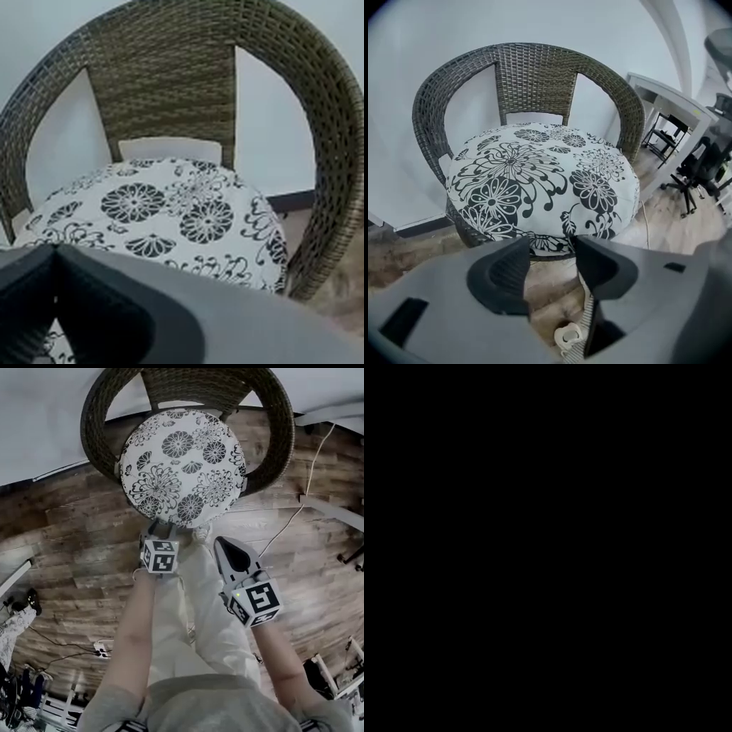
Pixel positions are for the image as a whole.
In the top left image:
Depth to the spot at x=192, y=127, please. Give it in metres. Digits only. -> 0.486
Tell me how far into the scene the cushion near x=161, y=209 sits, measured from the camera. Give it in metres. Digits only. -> 0.439
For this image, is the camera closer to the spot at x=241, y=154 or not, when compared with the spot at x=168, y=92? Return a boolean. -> false
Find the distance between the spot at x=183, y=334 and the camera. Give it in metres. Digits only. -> 0.065
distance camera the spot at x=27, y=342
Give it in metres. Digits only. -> 0.082
